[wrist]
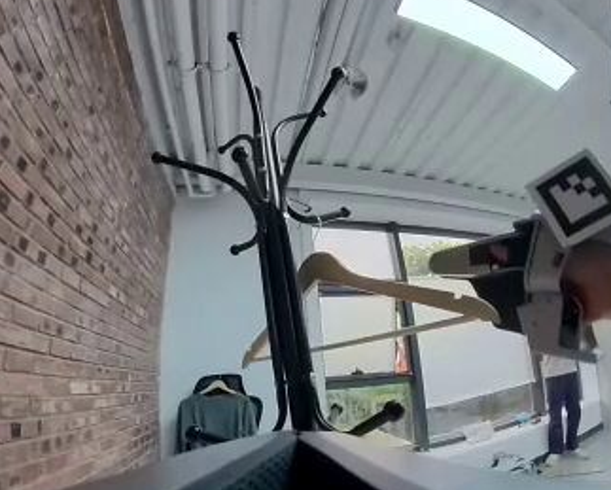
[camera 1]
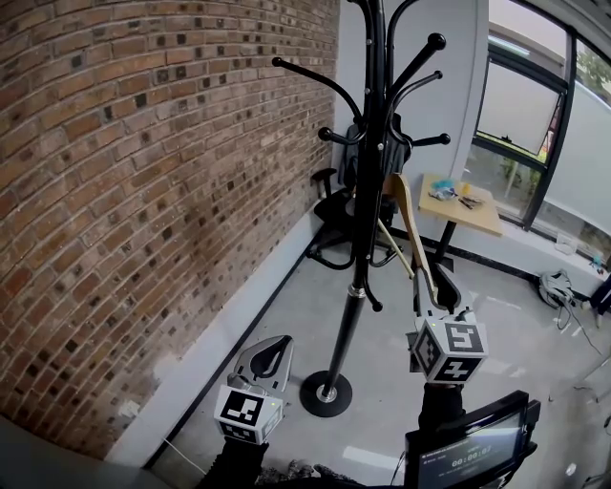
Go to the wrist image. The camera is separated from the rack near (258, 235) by 0.4 metres.
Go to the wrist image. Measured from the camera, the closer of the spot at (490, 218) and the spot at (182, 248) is the spot at (182, 248).
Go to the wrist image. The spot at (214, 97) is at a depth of 1.5 metres.
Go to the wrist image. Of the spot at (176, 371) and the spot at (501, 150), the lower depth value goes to the spot at (176, 371).
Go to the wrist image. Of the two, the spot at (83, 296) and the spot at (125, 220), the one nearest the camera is the spot at (83, 296).
